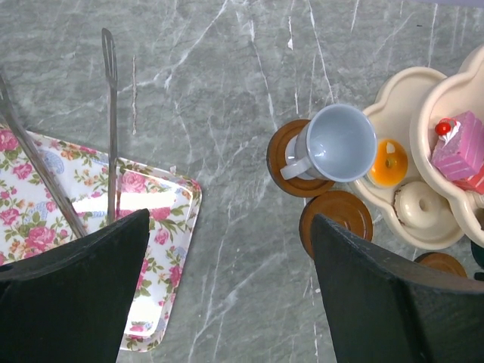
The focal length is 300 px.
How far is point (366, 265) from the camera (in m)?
0.083
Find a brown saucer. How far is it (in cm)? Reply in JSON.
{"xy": [298, 187], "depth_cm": 40.8}
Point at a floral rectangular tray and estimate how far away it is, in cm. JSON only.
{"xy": [34, 227], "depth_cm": 33.8}
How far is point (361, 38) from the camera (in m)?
0.462
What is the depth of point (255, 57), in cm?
42.0
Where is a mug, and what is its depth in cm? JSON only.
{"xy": [333, 149], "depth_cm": 38.4}
